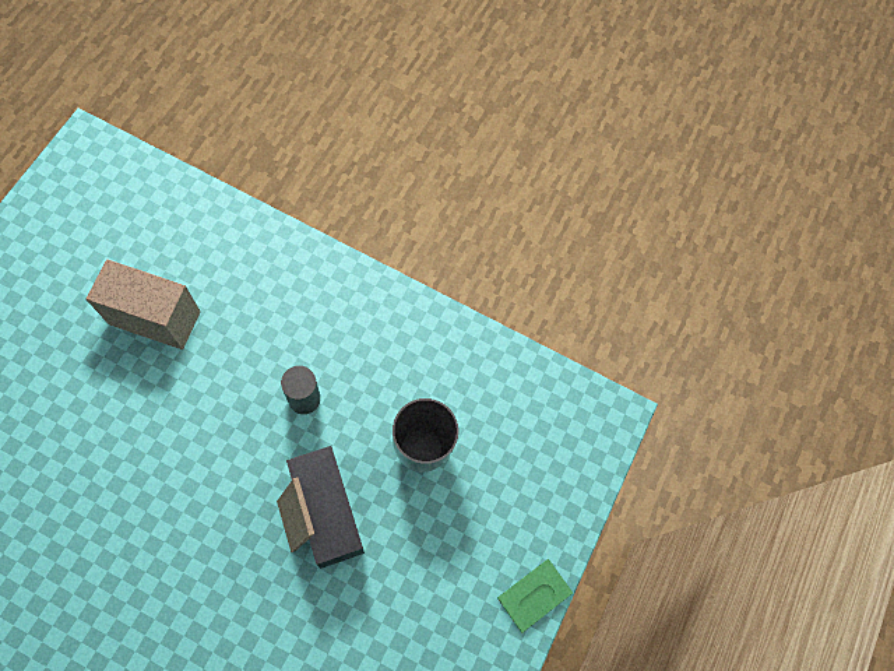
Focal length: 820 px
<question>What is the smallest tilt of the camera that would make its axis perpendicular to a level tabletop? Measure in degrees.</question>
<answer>20</answer>
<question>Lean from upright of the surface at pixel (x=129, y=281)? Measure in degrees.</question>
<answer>90</answer>
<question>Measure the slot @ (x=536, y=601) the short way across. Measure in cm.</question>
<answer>2.6</answer>
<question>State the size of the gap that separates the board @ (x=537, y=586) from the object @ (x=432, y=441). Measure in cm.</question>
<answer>17.6</answer>
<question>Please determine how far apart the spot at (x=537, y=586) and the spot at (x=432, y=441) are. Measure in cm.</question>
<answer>23.0</answer>
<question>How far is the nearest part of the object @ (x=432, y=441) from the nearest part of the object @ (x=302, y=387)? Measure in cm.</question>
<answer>11.1</answer>
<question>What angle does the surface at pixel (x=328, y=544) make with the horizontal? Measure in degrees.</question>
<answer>0</answer>
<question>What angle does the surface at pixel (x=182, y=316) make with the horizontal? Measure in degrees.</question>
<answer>90</answer>
